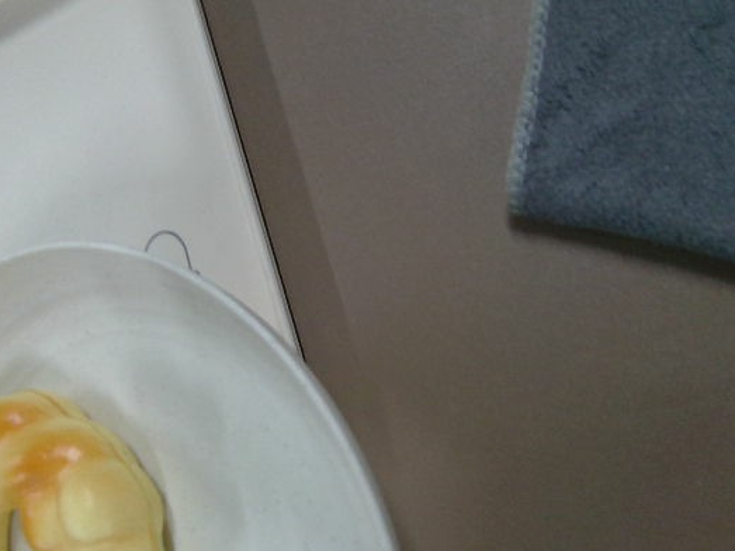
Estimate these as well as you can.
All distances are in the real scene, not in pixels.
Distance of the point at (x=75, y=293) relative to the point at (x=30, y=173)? Estimated: 5.7 inches.
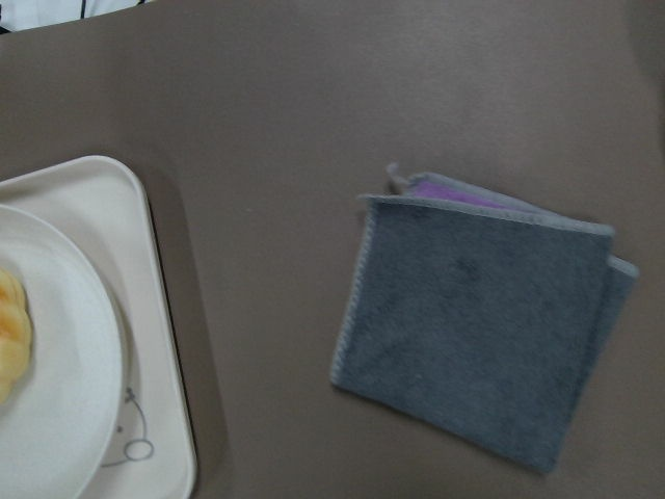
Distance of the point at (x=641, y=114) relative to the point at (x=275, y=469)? Estimated: 10.9 inches.
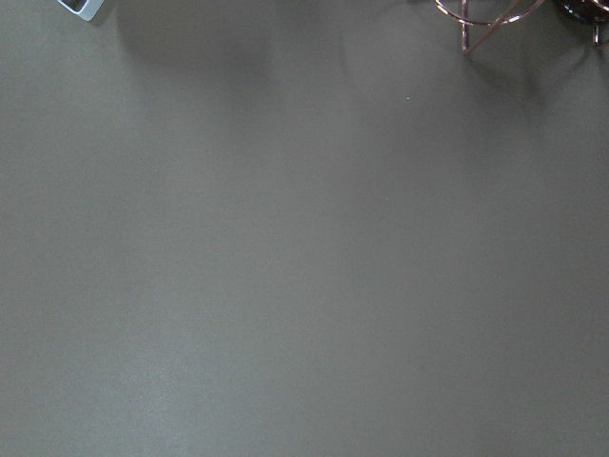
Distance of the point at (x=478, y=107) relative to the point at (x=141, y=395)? Estimated: 13.7 inches.
